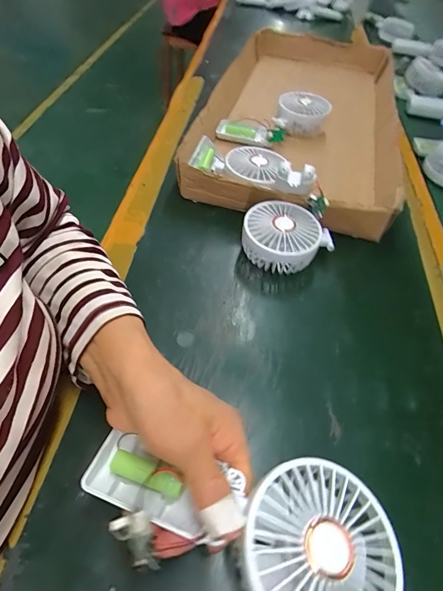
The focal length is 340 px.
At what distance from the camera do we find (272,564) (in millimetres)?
170

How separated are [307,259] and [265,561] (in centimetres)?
28.6

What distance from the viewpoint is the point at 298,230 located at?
1.260 feet

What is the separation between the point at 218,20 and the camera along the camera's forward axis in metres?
0.991

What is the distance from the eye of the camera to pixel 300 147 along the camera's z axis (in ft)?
1.926

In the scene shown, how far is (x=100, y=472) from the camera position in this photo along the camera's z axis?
0.212 meters

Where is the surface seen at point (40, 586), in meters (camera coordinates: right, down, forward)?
(-0.114, 0.184, 0.216)

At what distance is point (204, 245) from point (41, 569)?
32.1 centimetres

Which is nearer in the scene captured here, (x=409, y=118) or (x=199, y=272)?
(x=199, y=272)

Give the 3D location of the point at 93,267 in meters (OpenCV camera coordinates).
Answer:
(-0.105, -0.023, 0.283)

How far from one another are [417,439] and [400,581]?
5.34 inches

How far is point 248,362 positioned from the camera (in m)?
0.322

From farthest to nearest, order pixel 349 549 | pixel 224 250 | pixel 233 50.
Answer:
1. pixel 233 50
2. pixel 224 250
3. pixel 349 549

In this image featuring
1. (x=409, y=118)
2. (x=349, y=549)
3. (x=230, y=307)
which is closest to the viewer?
(x=349, y=549)

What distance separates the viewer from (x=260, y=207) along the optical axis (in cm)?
39.8

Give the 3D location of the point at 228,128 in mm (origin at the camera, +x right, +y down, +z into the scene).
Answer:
(11, -272, 559)

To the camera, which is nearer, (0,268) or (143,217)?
(0,268)

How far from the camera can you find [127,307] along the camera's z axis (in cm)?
25.0

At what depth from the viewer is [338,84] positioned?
79.9cm

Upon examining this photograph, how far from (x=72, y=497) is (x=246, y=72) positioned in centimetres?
78.5

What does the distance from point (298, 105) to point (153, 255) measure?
0.372 m

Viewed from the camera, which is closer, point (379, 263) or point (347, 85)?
point (379, 263)

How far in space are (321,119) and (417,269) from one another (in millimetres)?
297
